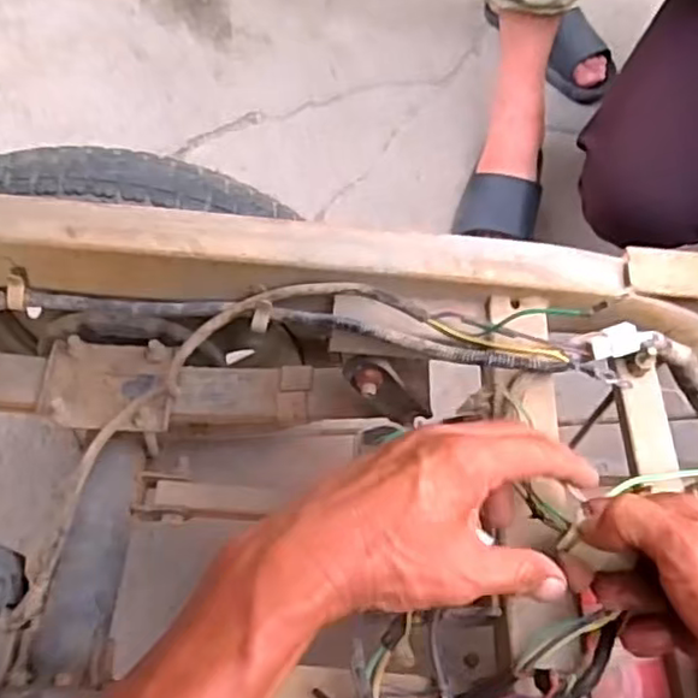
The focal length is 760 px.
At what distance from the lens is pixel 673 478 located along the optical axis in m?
0.504

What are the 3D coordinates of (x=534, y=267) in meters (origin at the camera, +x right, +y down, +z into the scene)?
(0.129, -0.057, 0.523)

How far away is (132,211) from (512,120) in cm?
67.2

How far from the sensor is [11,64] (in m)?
1.186

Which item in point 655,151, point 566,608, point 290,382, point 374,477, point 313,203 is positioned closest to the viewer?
point 374,477

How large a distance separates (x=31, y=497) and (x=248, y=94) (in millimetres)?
679

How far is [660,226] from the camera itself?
84.1 centimetres

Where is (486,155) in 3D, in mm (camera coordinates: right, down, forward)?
(195, -275, 1064)

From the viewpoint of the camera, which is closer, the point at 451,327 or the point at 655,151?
the point at 451,327

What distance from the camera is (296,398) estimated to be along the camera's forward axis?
640 millimetres

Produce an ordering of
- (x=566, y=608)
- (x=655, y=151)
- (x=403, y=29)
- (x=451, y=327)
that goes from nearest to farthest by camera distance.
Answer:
(x=566, y=608) → (x=451, y=327) → (x=655, y=151) → (x=403, y=29)

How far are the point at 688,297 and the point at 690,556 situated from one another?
24.6 cm

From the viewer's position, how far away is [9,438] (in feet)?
3.056

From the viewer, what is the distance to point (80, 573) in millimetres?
623

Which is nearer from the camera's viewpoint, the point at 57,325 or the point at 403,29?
the point at 57,325

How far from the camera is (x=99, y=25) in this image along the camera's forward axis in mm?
1227

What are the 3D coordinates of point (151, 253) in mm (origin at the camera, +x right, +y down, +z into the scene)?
(-131, -64, 500)

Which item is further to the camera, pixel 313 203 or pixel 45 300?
pixel 313 203

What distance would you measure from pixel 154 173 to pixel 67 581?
0.336m

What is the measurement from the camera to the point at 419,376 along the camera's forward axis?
0.611 metres

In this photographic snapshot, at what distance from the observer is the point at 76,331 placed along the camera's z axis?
2.213ft

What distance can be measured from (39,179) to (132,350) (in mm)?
166

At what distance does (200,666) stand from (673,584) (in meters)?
0.208
